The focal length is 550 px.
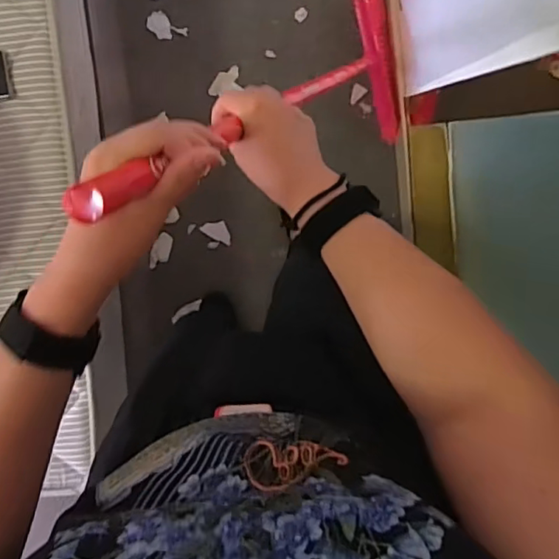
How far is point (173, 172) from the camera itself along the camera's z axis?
1.048ft

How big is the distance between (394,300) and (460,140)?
82.0cm

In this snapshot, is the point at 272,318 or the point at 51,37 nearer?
the point at 51,37

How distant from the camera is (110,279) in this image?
0.34 meters

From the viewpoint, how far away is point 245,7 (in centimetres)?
114.9

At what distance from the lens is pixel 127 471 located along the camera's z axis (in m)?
0.35

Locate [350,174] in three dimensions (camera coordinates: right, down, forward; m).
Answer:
(0.154, -0.244, 1.242)

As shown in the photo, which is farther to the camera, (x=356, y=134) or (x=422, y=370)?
(x=356, y=134)

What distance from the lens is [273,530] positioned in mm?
245

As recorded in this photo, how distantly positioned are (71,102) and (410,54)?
662mm

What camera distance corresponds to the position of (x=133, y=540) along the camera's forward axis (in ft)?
0.83

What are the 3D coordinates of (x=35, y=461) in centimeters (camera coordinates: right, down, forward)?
(-15.6, 11.2, 35.3)

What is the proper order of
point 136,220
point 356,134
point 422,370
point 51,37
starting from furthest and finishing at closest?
point 356,134
point 51,37
point 422,370
point 136,220

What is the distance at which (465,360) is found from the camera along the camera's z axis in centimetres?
35.7

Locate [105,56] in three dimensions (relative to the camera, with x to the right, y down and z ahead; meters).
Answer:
(-0.347, -0.447, 1.008)

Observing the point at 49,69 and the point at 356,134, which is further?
the point at 356,134

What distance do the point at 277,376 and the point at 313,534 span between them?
0.69m

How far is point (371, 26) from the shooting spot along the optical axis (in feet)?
3.54

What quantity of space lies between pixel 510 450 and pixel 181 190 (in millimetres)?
223

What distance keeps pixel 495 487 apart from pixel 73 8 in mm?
908

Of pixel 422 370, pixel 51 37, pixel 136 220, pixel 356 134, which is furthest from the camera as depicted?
pixel 356 134

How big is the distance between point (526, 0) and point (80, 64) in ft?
2.23

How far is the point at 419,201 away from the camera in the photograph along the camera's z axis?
47.23 inches
